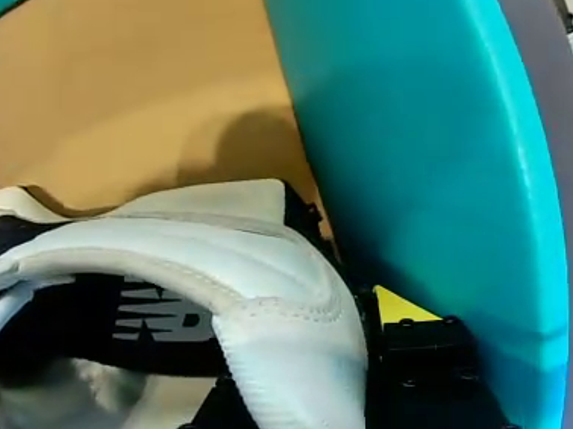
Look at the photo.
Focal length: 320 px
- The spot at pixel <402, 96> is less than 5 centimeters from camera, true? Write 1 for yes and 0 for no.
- 0
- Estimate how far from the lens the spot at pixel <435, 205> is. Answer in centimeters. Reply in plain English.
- The camera sees the spot at pixel <435, 205> at a depth of 6.9 centimeters.
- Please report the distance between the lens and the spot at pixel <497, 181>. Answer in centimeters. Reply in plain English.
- The spot at pixel <497, 181> is at a depth of 4.7 centimeters.
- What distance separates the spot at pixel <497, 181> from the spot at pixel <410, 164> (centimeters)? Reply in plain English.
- The Euclidean distance from the spot at pixel <497, 181> to the spot at pixel <410, 164> measures 2.9 centimeters.
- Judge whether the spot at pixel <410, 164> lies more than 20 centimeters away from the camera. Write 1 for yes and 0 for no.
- 0
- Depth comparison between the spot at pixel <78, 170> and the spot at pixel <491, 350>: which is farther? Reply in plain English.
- Between the spot at pixel <78, 170> and the spot at pixel <491, 350>, the more distant from the lens is the spot at pixel <78, 170>.
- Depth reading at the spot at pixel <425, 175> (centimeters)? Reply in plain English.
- Looking through the camera, the spot at pixel <425, 175> is about 7.0 centimeters away.
